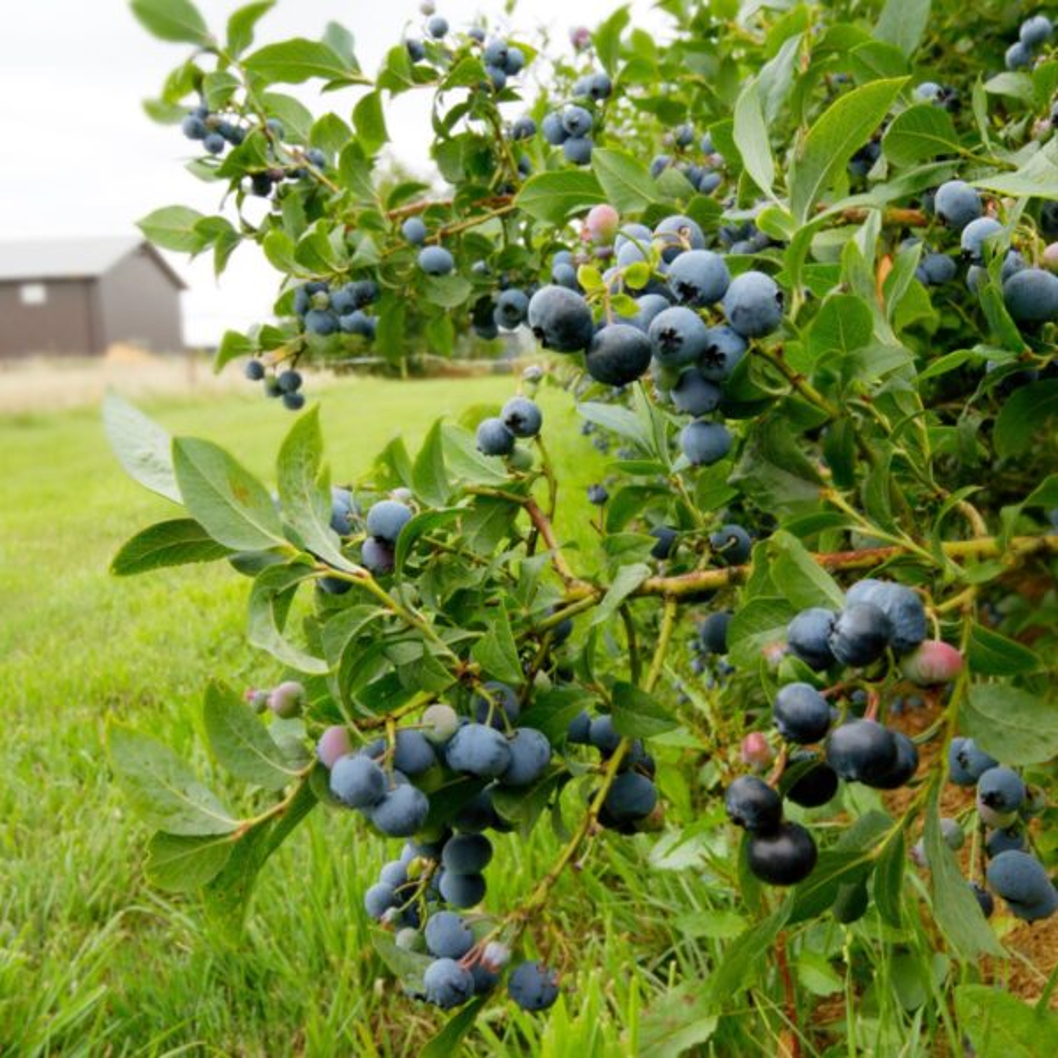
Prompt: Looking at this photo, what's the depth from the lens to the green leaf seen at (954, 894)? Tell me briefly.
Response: Roughly 39.0cm.

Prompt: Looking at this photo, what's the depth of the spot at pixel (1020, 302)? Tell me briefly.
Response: Roughly 41.0cm.

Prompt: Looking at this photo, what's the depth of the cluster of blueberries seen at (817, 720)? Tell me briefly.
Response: Roughly 35.1cm.

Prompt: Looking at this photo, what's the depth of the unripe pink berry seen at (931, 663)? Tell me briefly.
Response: Roughly 35.9cm.

